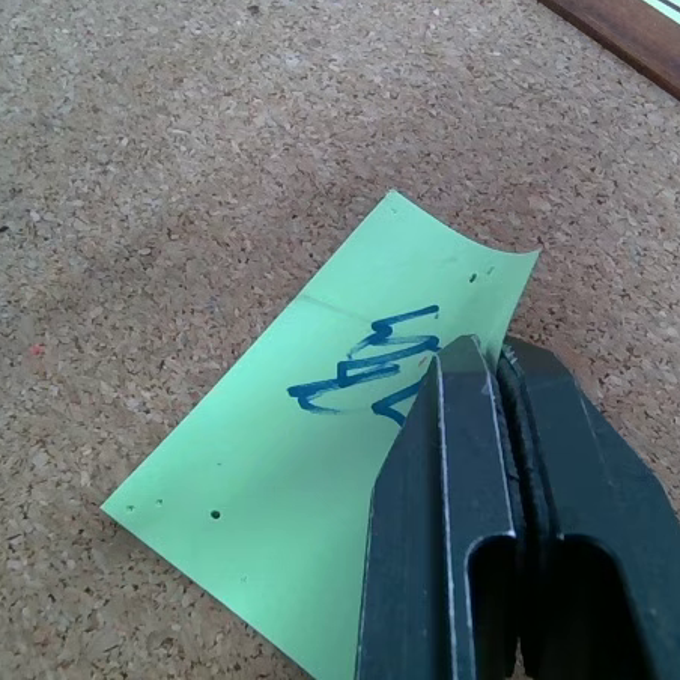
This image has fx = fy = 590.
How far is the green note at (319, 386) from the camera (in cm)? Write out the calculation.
Real span ≈ 8.0 cm
Edge pixels: (222, 602), (404, 199)
Apparent span = √((404 − 222)² + (602 − 199)²) = 442 px
Distance = focal length × real span ÷ apparent span = 590 × 8.0 ÷ 442 = 10.7 cm
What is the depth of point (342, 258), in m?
0.12
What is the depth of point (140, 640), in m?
0.09
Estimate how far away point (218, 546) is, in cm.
9.2
